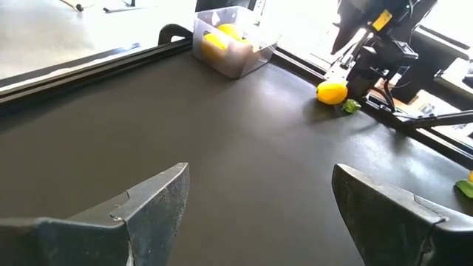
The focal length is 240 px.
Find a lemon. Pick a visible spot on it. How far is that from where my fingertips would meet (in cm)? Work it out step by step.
Where the fingertips would meet: at (260, 177), depth ≈ 11.0 cm
Lemon: at (332, 89), depth ≈ 51.0 cm
Ahead = object depth - fingertip depth = 51.0 - 11.0 = 40.0 cm
Right of the fingertips ≈ 19.1 cm
Down from the fingertips ≈ -11.7 cm
Distance = √(ahead² + right² + down²) = √(40.0² + 19.1² + (-11.7)²) = 45.8 cm
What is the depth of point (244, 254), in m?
0.248
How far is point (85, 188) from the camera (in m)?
0.248
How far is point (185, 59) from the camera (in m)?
0.496
